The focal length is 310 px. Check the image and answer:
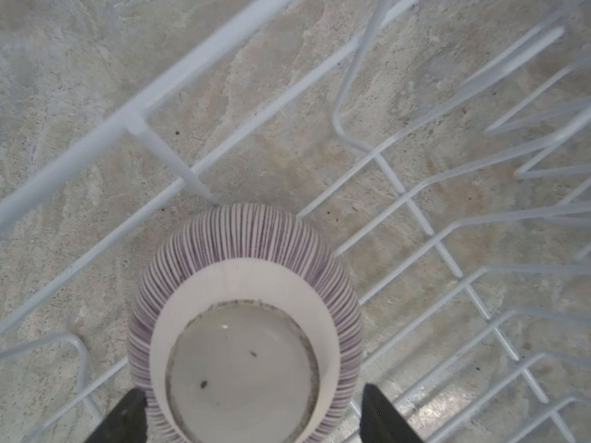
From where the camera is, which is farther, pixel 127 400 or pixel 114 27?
pixel 114 27

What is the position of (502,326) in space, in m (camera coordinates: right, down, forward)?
(0.120, 0.059, 0.206)

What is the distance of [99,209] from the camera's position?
0.166 m

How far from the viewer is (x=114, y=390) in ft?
0.546

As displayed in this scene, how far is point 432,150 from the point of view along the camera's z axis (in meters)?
0.199

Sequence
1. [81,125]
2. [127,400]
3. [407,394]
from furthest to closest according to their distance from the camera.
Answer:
[407,394]
[81,125]
[127,400]

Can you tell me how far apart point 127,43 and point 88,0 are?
0.033 metres

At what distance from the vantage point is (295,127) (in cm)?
18.5

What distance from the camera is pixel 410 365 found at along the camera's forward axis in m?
0.196

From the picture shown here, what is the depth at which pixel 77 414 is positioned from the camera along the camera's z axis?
16.3 centimetres

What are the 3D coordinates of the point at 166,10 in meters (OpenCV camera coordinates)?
(-0.076, -0.115, 0.173)

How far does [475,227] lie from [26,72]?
0.908 ft

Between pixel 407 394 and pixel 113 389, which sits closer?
pixel 113 389

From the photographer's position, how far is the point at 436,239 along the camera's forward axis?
0.199m

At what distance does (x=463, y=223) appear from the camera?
202 mm

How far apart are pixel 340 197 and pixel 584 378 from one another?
7.02 inches

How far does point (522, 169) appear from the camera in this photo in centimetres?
20.8

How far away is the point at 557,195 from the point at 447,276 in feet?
0.261

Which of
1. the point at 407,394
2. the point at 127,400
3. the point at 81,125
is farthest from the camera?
the point at 407,394

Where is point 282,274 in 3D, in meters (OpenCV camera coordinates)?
(-0.005, 0.017, 0.105)

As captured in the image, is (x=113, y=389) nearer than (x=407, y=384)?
Yes

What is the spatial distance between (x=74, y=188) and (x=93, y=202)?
0.013 meters

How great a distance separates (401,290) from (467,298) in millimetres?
40
